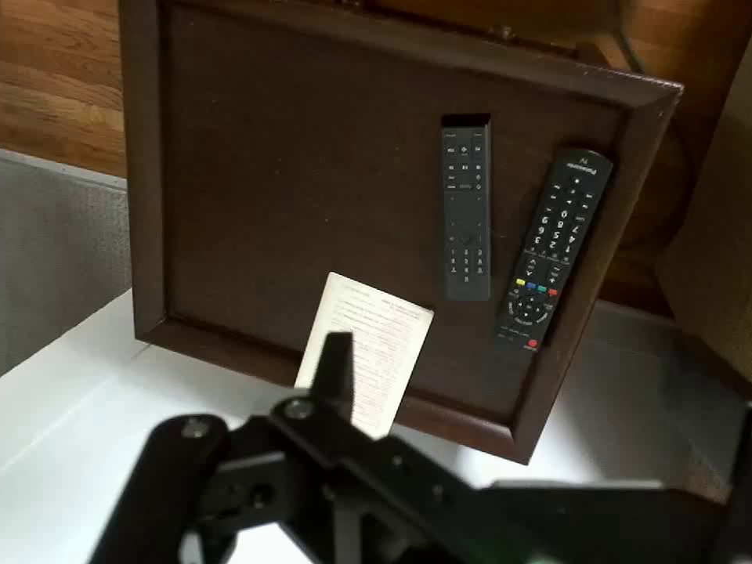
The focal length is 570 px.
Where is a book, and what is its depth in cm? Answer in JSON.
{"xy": [390, 345], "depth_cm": 64.3}
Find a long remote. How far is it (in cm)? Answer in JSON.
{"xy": [552, 249], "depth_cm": 53.6}
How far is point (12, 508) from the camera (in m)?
0.644
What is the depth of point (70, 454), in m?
0.714
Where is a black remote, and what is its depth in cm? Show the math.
Location: (468, 212)
Opposite edges: (466, 115), (466, 301)
Size in pixels = 301 - 115 = 186 px
True size ≈ 18.0 cm
Distance = focal length × true size / size in pixels = 570 × 18.0 / 186 = 55.2 cm
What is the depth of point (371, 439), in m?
0.099
